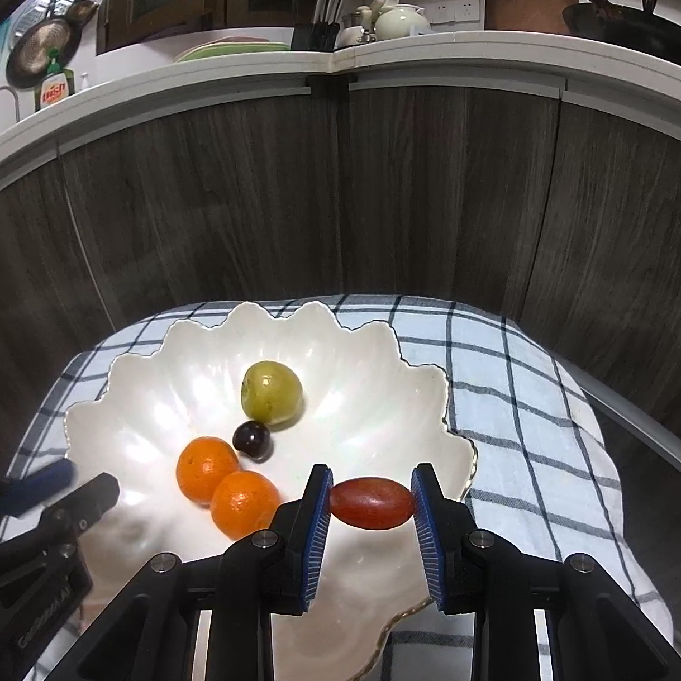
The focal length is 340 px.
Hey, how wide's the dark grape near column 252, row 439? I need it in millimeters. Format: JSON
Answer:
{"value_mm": 29}
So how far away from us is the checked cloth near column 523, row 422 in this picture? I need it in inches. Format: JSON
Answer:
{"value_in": 10.5}
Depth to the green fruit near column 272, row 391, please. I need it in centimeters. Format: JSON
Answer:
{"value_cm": 23.6}
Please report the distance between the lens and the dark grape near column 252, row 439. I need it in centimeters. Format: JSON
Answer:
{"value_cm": 22.6}
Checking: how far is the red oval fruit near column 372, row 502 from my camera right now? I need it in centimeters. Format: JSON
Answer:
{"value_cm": 10.6}
